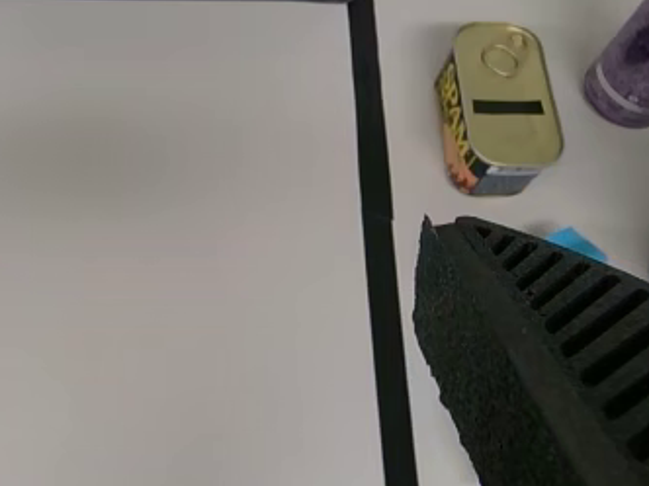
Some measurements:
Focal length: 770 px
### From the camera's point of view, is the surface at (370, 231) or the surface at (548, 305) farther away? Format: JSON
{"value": "surface at (370, 231)"}

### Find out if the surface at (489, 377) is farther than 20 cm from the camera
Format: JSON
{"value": false}

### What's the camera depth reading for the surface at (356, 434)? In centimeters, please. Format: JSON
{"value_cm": 43.5}

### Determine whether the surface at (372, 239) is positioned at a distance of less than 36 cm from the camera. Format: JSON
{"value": false}

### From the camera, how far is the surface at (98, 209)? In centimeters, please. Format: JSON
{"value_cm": 45.8}

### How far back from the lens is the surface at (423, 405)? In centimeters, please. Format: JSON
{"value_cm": 44.7}

